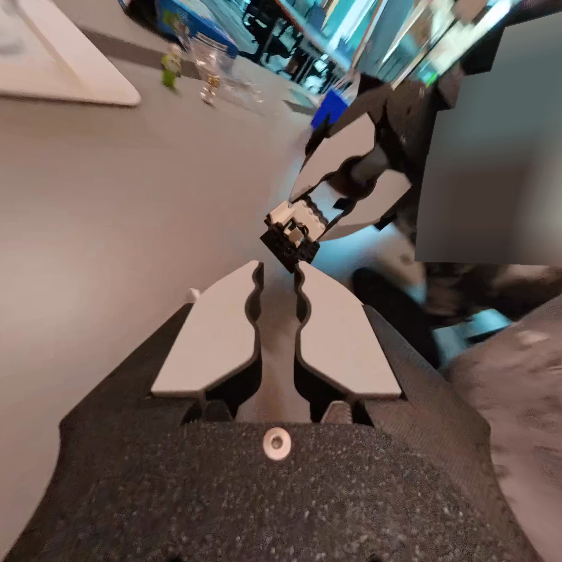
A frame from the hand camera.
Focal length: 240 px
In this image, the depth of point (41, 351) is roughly 115 mm.
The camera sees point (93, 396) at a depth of 60 mm.
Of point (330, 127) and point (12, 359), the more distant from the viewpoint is point (330, 127).
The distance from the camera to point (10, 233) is 132 mm.
